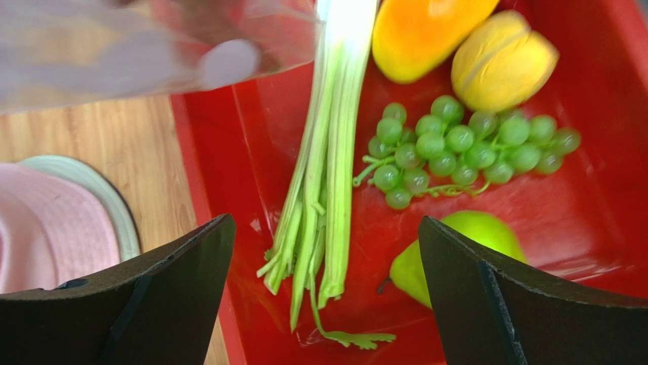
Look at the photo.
Prompt: How far past the fingertips, in the pointing direction, is the red tray seen at (220, 152)? Answer in a sentence.
Response: Along the gripper's pointing direction, the red tray seen at (220, 152) lies ahead of the fingertips by 0.113 m.

Prompt: Report the distance the celery stalk seen at (334, 152) lies ahead of the fingertips along the gripper's heading. Answer in a sentence.
Response: In the gripper's forward direction, the gap from the tips to the celery stalk seen at (334, 152) measures 0.103 m.

Prompt: Where's the red tray seen at (220, 152) relative to the claw, left or right? Answer in a sentence.
Response: In the photo, the red tray seen at (220, 152) is found to the left of the gripper.

